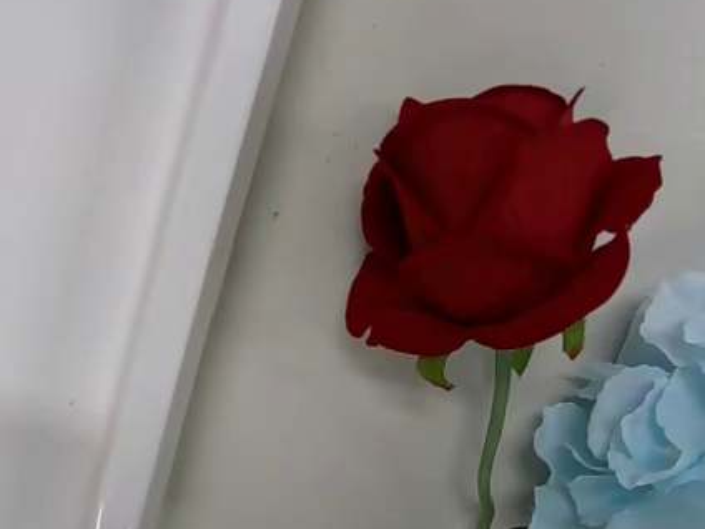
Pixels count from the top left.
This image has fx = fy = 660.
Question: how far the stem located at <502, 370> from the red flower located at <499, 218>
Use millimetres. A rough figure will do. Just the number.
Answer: 89

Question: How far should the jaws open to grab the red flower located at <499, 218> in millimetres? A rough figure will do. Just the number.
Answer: 81

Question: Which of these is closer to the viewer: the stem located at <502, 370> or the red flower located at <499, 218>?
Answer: red flower

